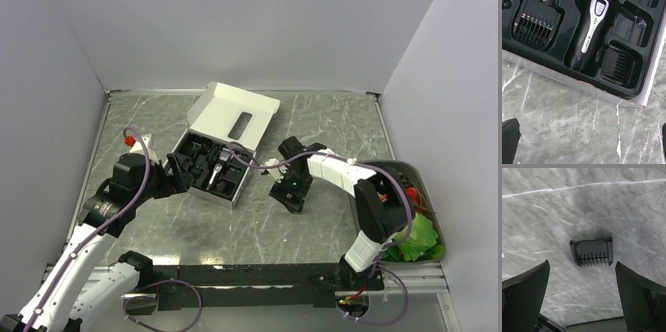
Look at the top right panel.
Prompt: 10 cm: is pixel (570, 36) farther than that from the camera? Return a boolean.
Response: True

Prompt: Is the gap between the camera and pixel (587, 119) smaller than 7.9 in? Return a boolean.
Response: False

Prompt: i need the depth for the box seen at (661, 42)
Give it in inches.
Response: 13.9 in

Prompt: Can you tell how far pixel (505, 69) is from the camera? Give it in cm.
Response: 33.4 cm

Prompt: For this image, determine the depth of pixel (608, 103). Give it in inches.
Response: 15.1 in

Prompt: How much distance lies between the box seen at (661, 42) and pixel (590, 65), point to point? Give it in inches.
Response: 4.2 in

